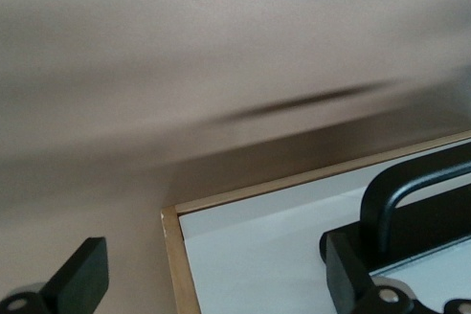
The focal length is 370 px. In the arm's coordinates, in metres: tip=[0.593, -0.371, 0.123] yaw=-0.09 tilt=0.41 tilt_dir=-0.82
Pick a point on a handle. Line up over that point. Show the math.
Handle: pixel (415, 174)
Where the gripper would land: (174, 129)
Error right in the picture ≈ 0.105 m
Error up in the picture ≈ 0.013 m (measured in the arm's xy plane; from this camera angle, the point appears below the landing spot)
Picture right, in the arm's axes = (cos(yaw), sin(yaw)) = (cos(-0.09), sin(-0.09)) = (0.996, -0.090)
Picture up, in the arm's axes = (-sin(yaw), cos(yaw)) = (0.090, 0.996)
Move = error right × picture right + error up × picture up = 0.105 × (0.996, -0.090) + 0.013 × (0.090, 0.996) = (0.106, 0.003) m
New position = tip + move = (0.593, -0.371) + (0.106, 0.003) = (0.699, -0.368) m
Length of the move = √(0.106² + 0.003²) = 0.106 m
Lined up before the move (within 0.02 m)? 0.106 ≥ 0.02, so no
